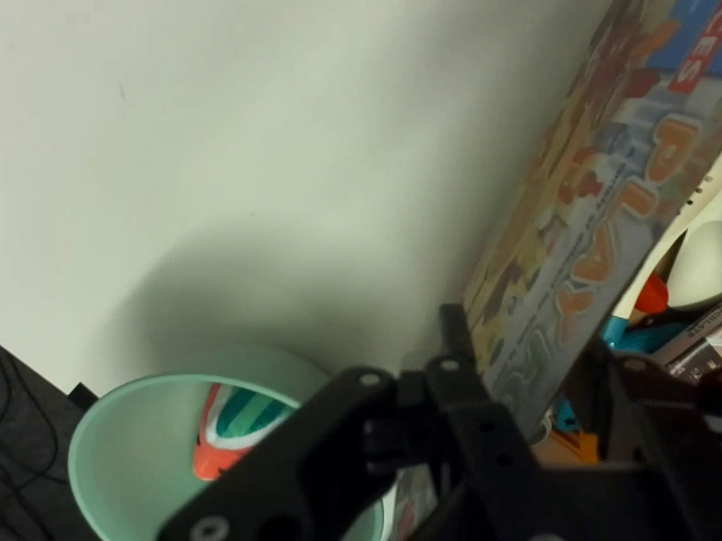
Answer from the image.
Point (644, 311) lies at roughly 0.279 m from the camera.
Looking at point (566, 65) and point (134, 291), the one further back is point (134, 291).
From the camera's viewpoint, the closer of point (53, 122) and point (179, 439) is point (53, 122).
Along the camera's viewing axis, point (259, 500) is 0.088 m out.
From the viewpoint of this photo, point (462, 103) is 0.275 m away.
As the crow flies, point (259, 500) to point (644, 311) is 0.252 m.
